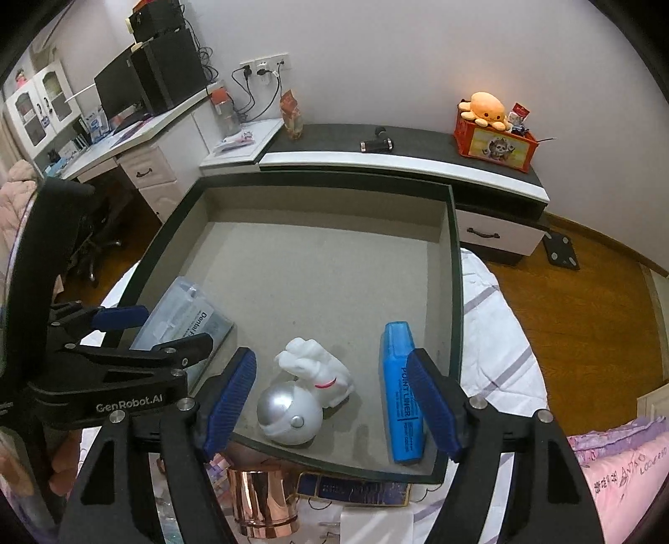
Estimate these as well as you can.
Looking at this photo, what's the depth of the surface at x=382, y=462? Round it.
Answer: About 15 cm
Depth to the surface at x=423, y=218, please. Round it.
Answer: About 24 cm
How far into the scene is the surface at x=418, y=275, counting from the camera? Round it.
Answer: About 22 cm
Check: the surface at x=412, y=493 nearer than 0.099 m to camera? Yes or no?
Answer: No
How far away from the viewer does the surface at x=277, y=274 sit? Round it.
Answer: About 24 cm
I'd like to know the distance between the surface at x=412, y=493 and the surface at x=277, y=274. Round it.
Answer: About 22 cm
